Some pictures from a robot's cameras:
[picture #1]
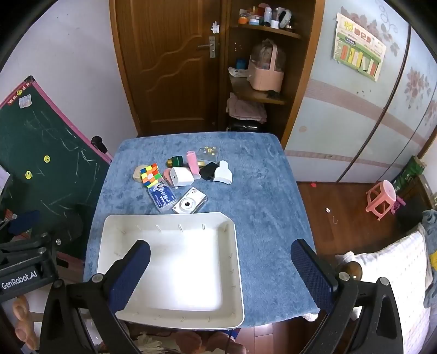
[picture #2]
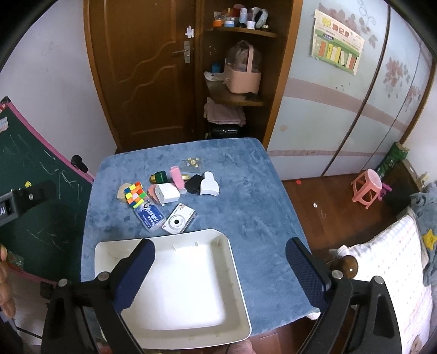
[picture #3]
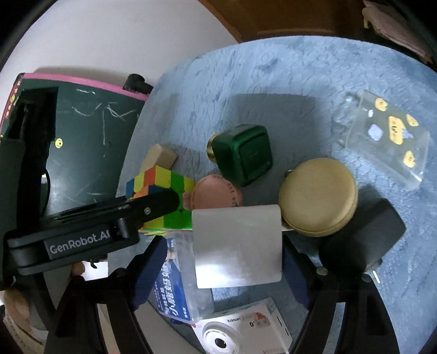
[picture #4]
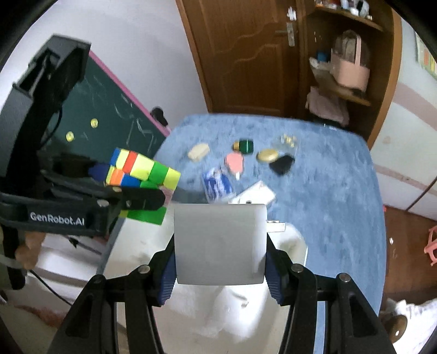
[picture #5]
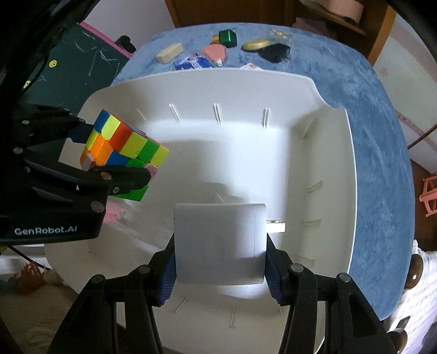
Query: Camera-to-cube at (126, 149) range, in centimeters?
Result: About 9.9 centimeters
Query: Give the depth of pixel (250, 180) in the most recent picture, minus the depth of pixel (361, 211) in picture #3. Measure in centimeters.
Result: 11.4 centimeters
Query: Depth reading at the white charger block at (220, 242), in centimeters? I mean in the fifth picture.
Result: About 9.2 centimeters
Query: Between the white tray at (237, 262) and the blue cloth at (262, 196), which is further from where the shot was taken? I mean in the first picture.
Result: The blue cloth
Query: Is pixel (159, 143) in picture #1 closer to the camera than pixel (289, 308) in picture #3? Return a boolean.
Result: False
